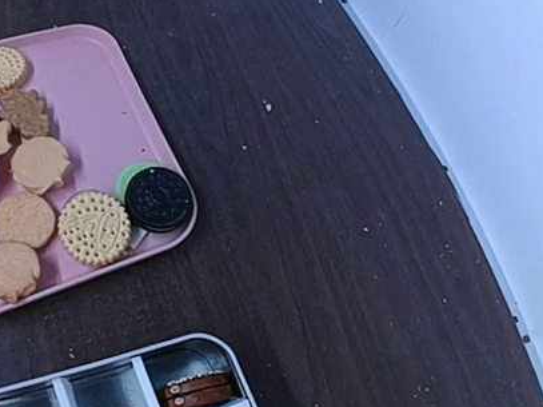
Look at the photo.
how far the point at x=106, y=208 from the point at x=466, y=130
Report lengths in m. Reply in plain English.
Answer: Close to 0.375 m.
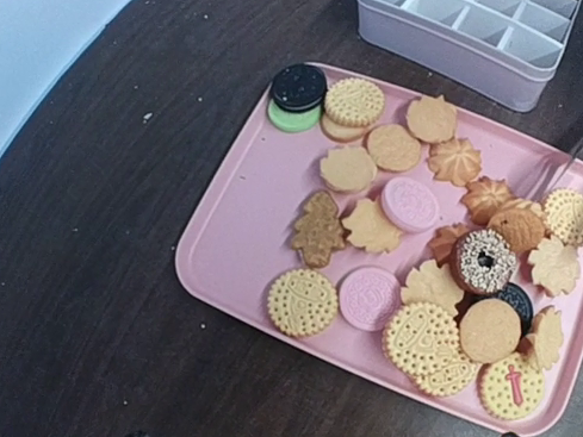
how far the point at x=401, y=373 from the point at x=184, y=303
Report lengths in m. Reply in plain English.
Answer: Close to 0.167 m.
